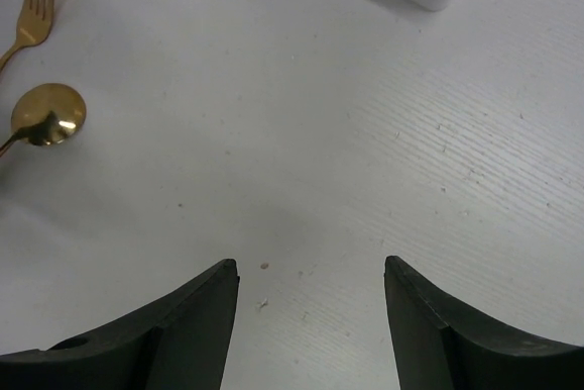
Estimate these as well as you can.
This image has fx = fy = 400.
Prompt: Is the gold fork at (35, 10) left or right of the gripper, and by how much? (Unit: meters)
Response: 0.184 m left.

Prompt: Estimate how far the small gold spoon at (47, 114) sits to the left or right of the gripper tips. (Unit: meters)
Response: 0.183 m left.

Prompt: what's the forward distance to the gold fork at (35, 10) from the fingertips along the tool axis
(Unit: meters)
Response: Around 0.190 m.

